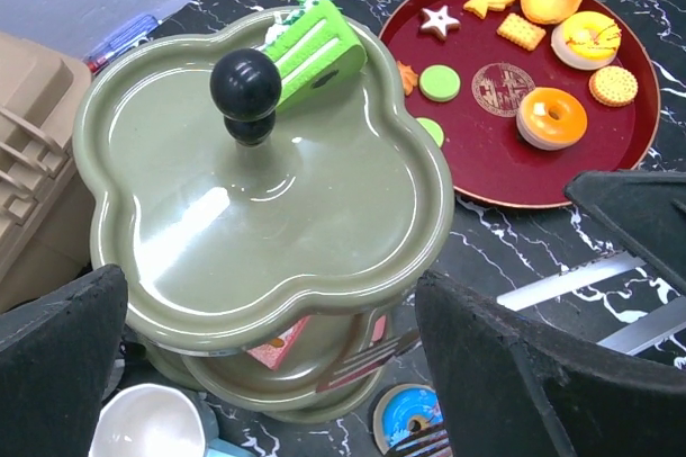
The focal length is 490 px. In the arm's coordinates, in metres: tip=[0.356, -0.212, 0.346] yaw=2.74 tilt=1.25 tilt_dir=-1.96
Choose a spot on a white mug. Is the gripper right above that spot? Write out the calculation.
White mug: at (158, 446)
Going straight down, the gripper lands at: (275, 316)
Gap right in the picture ≈ -0.086 m
Gap up in the picture ≈ -0.065 m
Picture right, in the arm's axes = (cos(yaw), sin(yaw)) = (cos(2.74), sin(2.74)) = (-0.920, 0.391)
Picture up, in the arm's axes = (-sin(yaw), cos(yaw)) = (-0.391, -0.920)
Move = gap right · picture right + gap up · picture up = -0.086 · (-0.920, 0.391) + (-0.065) · (-0.391, -0.920) = (0.105, 0.026) m
Goal = tip + move = (0.356, -0.212) + (0.105, 0.026) = (0.461, -0.186) m
Length of the move = √(0.105² + 0.026²) = 0.108 m
Lined up (within 0.02 m)? 0.108 ≥ 0.02, so no
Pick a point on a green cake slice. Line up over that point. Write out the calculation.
Green cake slice: at (316, 52)
Going straight down, the gripper lands at: (275, 316)
Gap right in the picture ≈ 0.019 m
Gap up in the picture ≈ 0.126 m
Picture right, in the arm's axes = (cos(yaw), sin(yaw)) = (cos(2.74), sin(2.74)) = (-0.920, 0.391)
Picture up, in the arm's axes = (-sin(yaw), cos(yaw)) = (-0.391, -0.920)
Move = gap right · picture right + gap up · picture up = 0.019 · (-0.920, 0.391) + 0.126 · (-0.391, -0.920) = (-0.067, -0.108) m
Goal = tip + move = (0.356, -0.212) + (-0.067, -0.108) = (0.289, -0.320) m
Length of the move = √((-0.067)² + (-0.108)²) = 0.127 m
Lined up before moving (within 0.02 m)? 0.127 ≥ 0.02, so no
